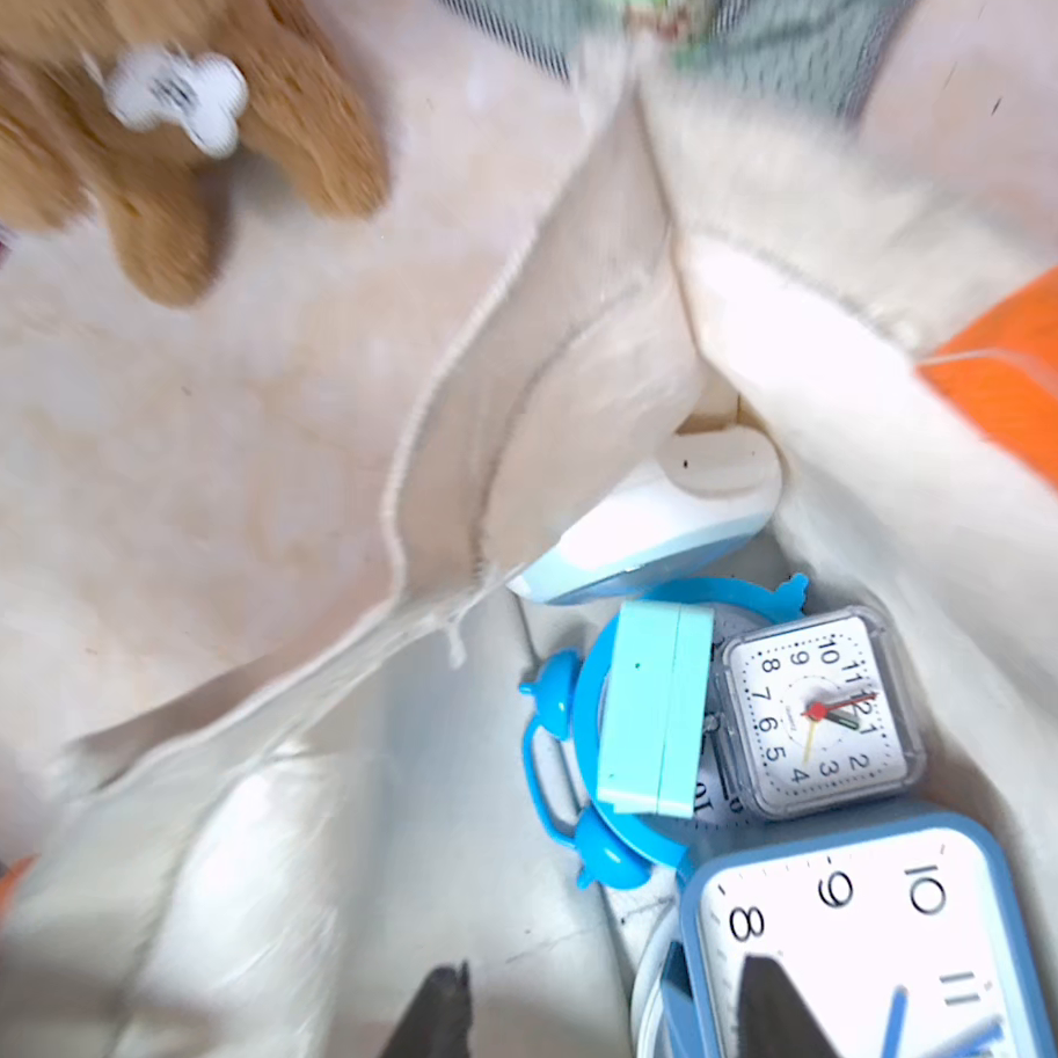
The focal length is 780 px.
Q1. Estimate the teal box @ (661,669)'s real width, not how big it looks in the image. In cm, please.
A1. 3.1 cm

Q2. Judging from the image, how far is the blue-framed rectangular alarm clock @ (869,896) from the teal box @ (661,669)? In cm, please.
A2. 9.1 cm

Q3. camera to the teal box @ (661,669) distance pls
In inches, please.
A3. 9.7 in

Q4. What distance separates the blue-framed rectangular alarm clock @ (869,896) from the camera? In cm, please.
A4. 24.0 cm

